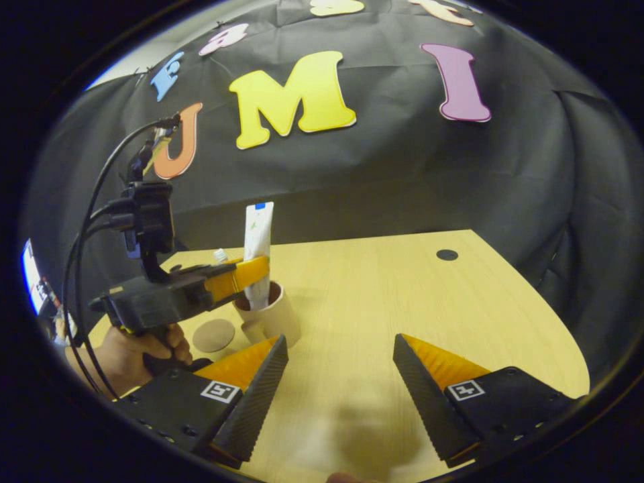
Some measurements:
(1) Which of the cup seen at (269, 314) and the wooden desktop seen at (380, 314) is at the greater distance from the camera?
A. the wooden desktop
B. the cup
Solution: A.
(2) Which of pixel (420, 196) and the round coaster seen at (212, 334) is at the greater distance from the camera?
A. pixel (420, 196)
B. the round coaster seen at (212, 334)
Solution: A.
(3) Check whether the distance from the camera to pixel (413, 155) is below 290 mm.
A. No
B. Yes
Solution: A.
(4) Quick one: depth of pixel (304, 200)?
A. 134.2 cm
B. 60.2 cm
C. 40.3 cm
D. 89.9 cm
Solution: B.
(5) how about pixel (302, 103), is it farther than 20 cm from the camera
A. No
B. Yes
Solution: B.
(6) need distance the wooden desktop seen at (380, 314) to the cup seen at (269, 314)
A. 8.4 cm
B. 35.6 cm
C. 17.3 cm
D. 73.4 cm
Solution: C.
